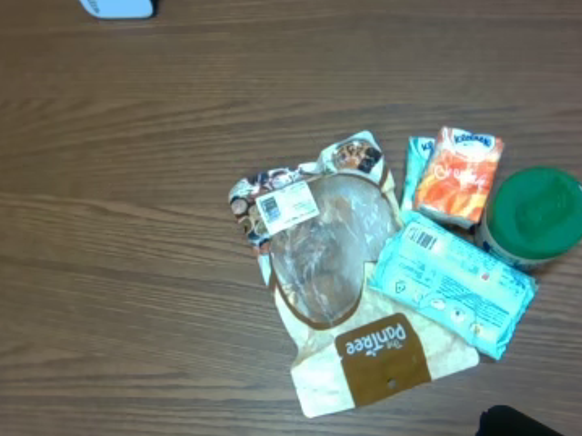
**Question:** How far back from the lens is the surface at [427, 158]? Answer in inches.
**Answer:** Approximately 19.0 inches.

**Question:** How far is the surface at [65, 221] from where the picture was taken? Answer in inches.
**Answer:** Approximately 21.9 inches.

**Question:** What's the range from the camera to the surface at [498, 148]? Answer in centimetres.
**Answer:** Approximately 45.4 centimetres.

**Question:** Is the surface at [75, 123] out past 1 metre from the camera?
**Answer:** No.

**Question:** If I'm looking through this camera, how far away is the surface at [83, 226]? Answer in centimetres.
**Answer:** Approximately 55.2 centimetres.

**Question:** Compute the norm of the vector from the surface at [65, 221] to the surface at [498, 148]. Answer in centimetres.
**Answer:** Approximately 43.3 centimetres.

